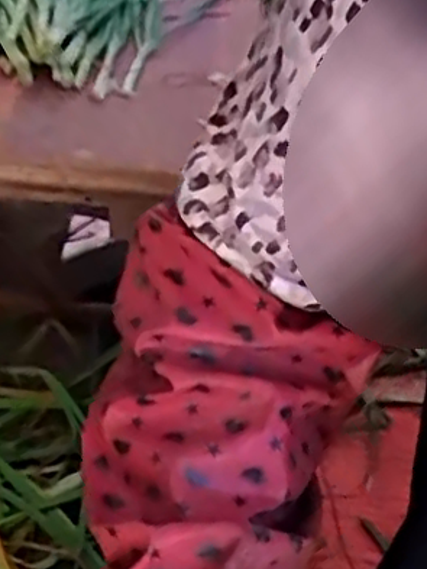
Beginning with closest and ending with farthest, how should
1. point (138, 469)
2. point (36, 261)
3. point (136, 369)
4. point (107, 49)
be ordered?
point (138, 469) → point (136, 369) → point (107, 49) → point (36, 261)

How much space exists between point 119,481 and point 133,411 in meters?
0.031

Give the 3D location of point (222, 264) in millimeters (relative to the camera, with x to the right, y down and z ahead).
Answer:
(3, -7, 341)

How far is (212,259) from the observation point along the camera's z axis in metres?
0.342

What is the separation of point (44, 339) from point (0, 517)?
0.755 ft

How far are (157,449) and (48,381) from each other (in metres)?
0.372

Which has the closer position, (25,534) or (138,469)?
(138,469)

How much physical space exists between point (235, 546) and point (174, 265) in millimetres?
120

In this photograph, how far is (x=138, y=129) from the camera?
0.569m

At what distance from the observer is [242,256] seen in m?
0.342

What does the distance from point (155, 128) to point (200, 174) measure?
9.07 inches

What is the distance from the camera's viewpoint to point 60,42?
1.955 feet

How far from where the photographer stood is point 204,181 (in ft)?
1.176

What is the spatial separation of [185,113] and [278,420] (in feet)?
1.065

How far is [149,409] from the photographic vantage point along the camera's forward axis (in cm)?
34.3

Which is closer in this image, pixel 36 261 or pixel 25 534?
pixel 25 534

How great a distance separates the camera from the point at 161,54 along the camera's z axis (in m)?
0.664

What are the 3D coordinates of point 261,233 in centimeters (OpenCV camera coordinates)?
(1.8, -1.8, 33.9)

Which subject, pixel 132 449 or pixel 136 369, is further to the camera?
pixel 136 369

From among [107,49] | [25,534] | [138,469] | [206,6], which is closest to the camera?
[138,469]

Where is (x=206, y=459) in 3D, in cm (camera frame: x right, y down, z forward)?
(-0.3, 6.9, 32.4)

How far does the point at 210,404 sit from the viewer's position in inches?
13.19

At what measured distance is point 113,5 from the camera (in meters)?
0.698
